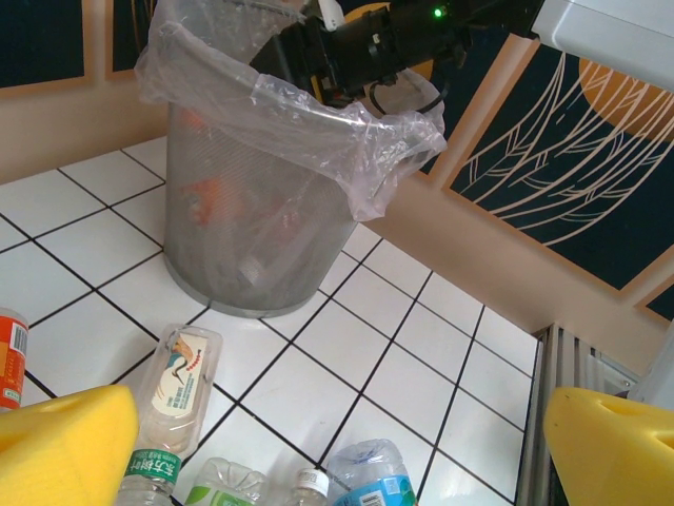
(1) Please tell me the depth of pixel column 323, row 310 as seen from the camera.
1. 26 centimetres
2. 38 centimetres
3. 80 centimetres
4. 55 centimetres
Solution: 4
(2) From this vantage point, how far off is the beige-label bottle at column 181, row 382?
1. 35 centimetres
2. 67 centimetres
Solution: 1
(3) Need depth of the green-label bottle at column 147, row 467 from the camera.
1. 31 centimetres
2. 58 centimetres
Solution: 1
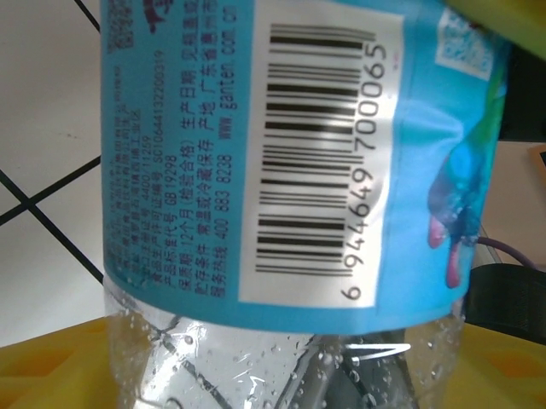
(4) Please tell me the depth of the blue label at column 282, row 170 as seen from the camera.
1. 1 centimetre
2. 2 centimetres
3. 11 centimetres
4. 5 centimetres
Solution: 4
(5) From this vantage point, how far off is pixel column 539, row 106?
1. 4 centimetres
2. 1 centimetre
3. 9 centimetres
4. 2 centimetres
Solution: 3
(6) Need depth of pixel column 101, row 269 from the camera.
1. 26 centimetres
2. 18 centimetres
Solution: 2
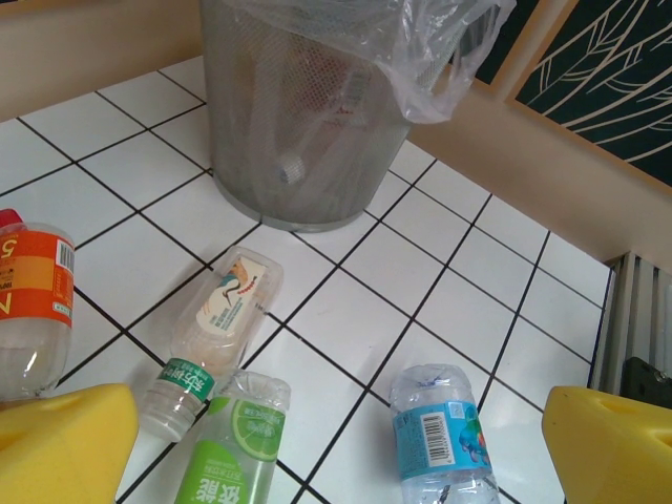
(7) Please tell me the depth of the beige bottle at column 226, row 315 as seen from the camera.
1. 16 centimetres
2. 33 centimetres
3. 8 centimetres
4. 4 centimetres
Solution: 2
(8) From this vantage point, how far off is pixel column 547, row 84?
1. 26 centimetres
2. 12 centimetres
3. 5 centimetres
4. 57 centimetres
Solution: 4
(9) Need depth of the blue bottle at column 441, row 436 from the camera.
1. 55 centimetres
2. 31 centimetres
3. 17 centimetres
Solution: 2
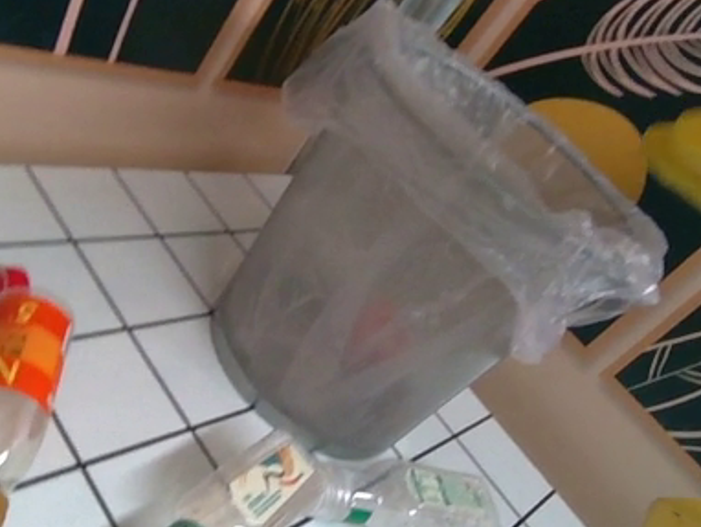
(10) Please tell me the depth of the bin at column 395, row 291 as seen from the camera.
1. 111 centimetres
2. 52 centimetres
Solution: 2
(11) From this vantage point, how far off is the orange-labelled bottle at column 4, row 382?
1. 40 centimetres
2. 84 centimetres
Solution: 1
(12) Need depth of pixel column 329, row 230 from the camera.
1. 10 centimetres
2. 31 centimetres
3. 18 centimetres
4. 54 centimetres
Solution: 4
